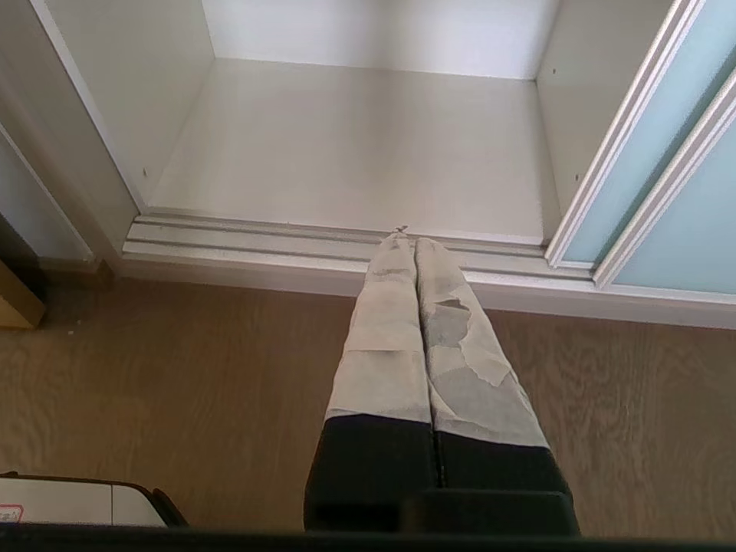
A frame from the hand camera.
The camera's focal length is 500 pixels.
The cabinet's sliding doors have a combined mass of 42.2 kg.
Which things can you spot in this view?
Gripper fingers, an open cabinet, sliding doors, door tracks, a wood-grain floor
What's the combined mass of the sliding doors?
42.2 kg
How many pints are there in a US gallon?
There are 8 pints in a US gallon.
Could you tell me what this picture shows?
A gripper with two tape-wrapped fingers points toward an empty white cabinet with sliding doors, above a brown wood-grain floor.
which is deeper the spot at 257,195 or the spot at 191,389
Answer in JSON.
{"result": "spot at 257,195"}
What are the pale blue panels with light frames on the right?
They look like the sliding doors of the cabinet.
